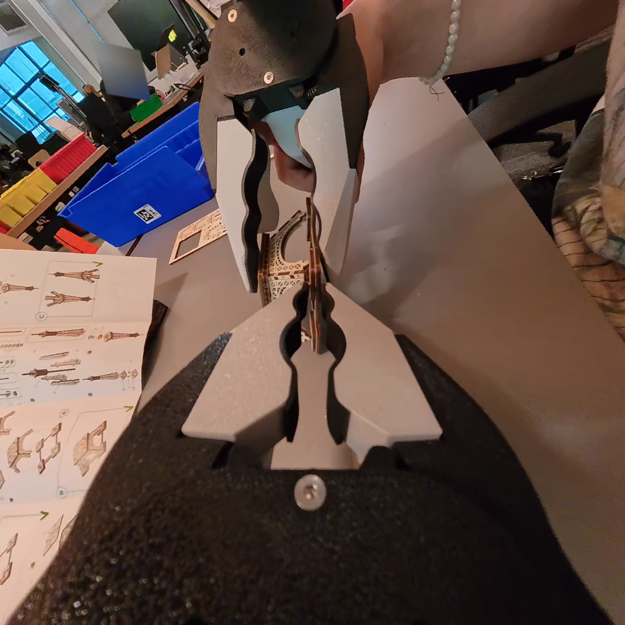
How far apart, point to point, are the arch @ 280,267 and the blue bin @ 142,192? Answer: Approximately 453 mm.
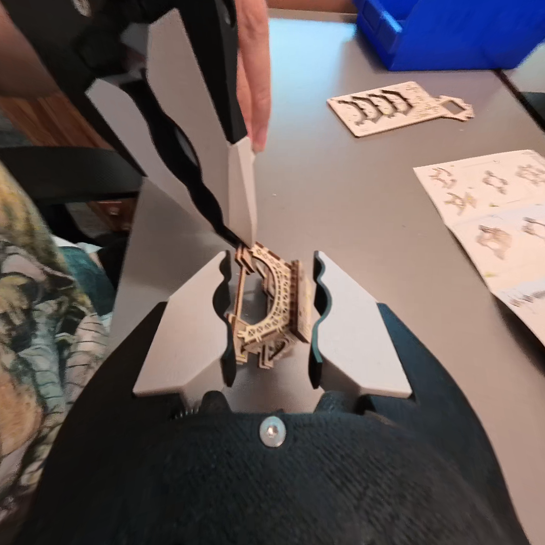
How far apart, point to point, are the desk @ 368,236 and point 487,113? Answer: Approximately 340 mm.
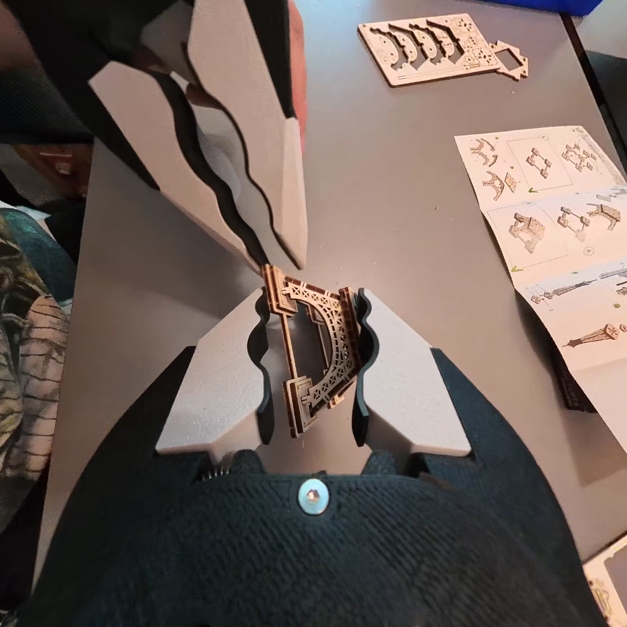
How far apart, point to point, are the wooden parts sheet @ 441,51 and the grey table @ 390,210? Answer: Approximately 243 mm.
